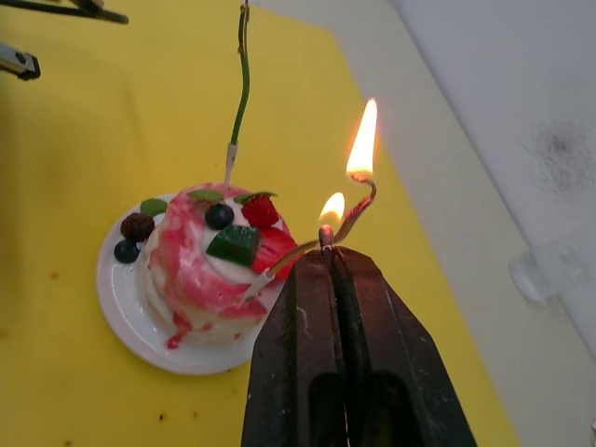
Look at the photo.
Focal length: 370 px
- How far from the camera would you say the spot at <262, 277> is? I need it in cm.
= 17.0
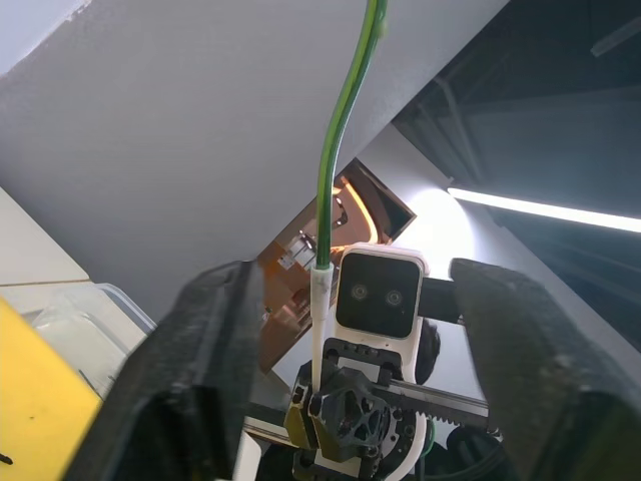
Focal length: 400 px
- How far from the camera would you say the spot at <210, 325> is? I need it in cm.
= 6.7
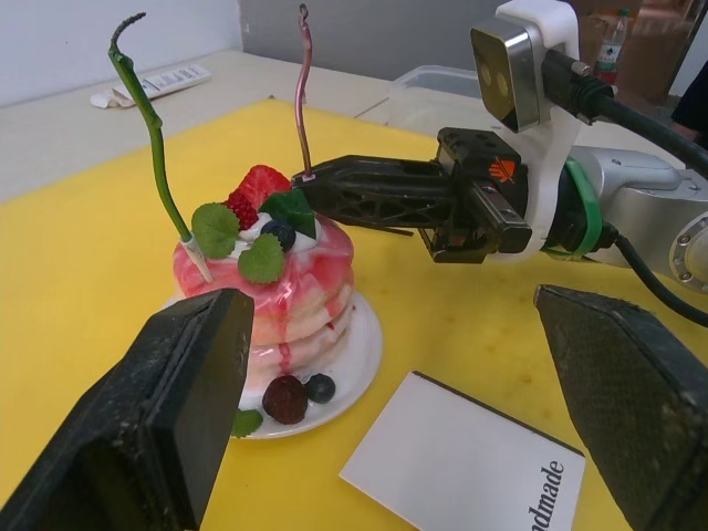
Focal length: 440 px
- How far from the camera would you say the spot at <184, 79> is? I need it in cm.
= 67.8
